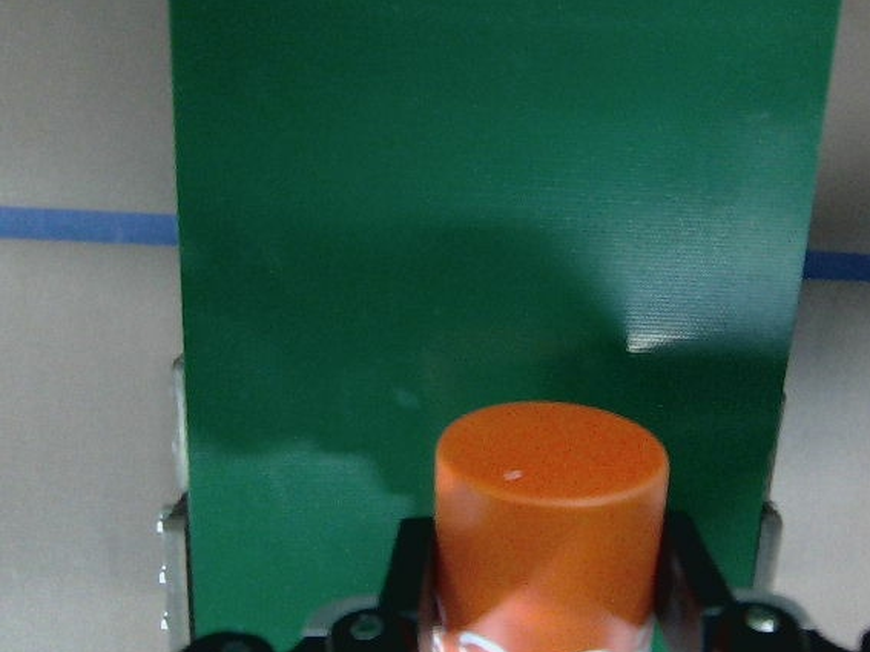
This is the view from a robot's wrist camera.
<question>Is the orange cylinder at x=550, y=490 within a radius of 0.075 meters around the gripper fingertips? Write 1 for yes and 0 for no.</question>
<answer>1</answer>
